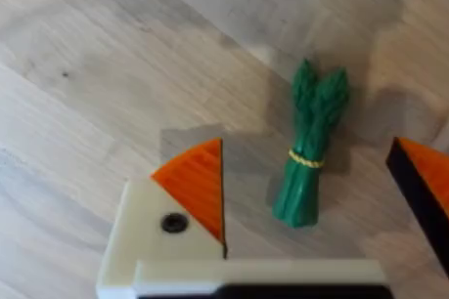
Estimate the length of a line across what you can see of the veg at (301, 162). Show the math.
Actual size ~ 9.1 cm
Edges: (287, 224), (323, 75)
Apparent size = sqrt((323 - 287)**2 + (224 - 75)**2) = 153 px
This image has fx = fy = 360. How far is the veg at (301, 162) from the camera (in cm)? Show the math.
Depth = focal length * actual size / apparent size = 360 * 9.1 / 153 = 21.4 cm
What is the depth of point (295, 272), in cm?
9.3
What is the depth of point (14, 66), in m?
0.22
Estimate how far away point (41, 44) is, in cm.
21.2
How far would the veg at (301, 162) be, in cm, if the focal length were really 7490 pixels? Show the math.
Depth = focal length * actual size / apparent size = 7490 * 9.1 / 153 = 445.5 cm
